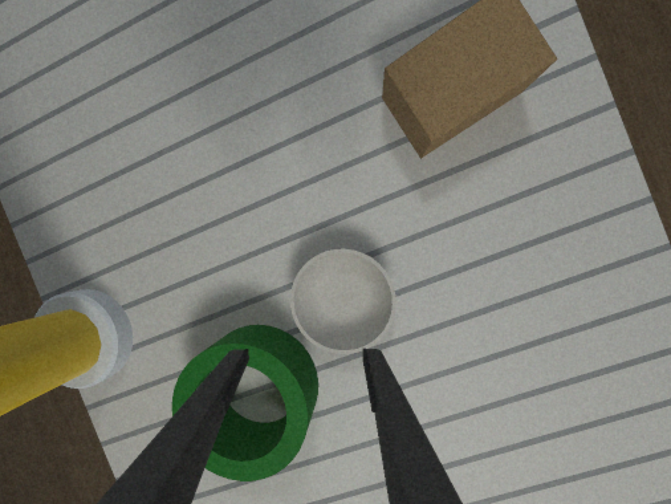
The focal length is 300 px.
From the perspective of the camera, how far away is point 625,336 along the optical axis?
23.9 cm

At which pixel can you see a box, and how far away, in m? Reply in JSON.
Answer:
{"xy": [464, 72], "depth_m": 0.197}

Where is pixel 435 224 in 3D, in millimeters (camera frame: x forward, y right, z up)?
(250, 83, 23)

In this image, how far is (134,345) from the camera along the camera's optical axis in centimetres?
28.9

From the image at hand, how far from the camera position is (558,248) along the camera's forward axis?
241 millimetres

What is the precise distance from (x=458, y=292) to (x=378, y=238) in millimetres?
80

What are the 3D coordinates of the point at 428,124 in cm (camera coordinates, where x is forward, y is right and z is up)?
(20.1, 6.3, 8.6)

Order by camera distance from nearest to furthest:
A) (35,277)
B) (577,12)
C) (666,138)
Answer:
(577,12) < (35,277) < (666,138)

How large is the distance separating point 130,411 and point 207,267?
0.165 metres

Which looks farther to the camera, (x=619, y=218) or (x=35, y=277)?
(x=35, y=277)

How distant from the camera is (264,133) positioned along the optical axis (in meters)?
0.262

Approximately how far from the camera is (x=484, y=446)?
256 millimetres

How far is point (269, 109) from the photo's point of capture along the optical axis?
10.26 inches

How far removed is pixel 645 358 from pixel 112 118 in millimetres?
499

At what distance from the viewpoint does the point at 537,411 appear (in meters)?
0.250

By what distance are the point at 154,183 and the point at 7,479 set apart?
196.1 cm

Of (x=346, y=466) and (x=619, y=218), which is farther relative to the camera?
(x=346, y=466)

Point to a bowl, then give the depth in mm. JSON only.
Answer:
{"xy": [342, 301], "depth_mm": 259}

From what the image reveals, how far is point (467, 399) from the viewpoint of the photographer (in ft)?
0.839
